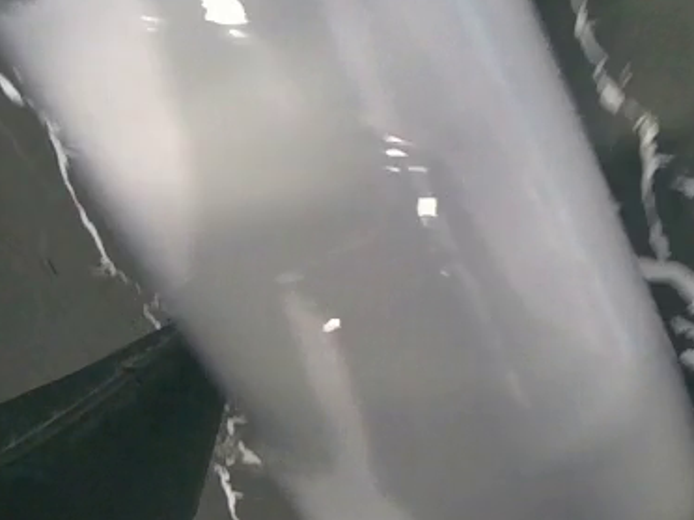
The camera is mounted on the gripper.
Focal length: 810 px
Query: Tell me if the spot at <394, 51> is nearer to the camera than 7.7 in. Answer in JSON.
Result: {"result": true}
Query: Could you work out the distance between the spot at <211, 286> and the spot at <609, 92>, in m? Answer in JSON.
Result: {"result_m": 0.08}
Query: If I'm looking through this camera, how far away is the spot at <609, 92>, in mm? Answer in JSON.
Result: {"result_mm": 139}
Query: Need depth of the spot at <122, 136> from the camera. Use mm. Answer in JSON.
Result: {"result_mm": 98}
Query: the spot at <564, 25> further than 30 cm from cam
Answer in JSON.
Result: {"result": false}
